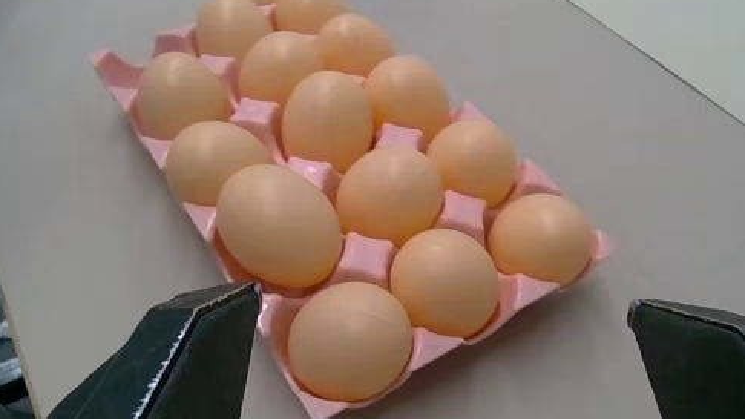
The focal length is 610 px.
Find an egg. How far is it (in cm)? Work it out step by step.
Pixel: (348, 343)
Opposite edges: (287, 342), (413, 342)
Size in the image = 413 - 287 = 126 px
Actual size ≈ 4.2 cm
Distance = focal length · actual size / size in the image = 610 · 4.2 / 126 = 20.3 cm
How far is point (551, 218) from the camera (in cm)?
22.8
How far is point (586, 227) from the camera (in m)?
0.23
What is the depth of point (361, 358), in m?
0.19
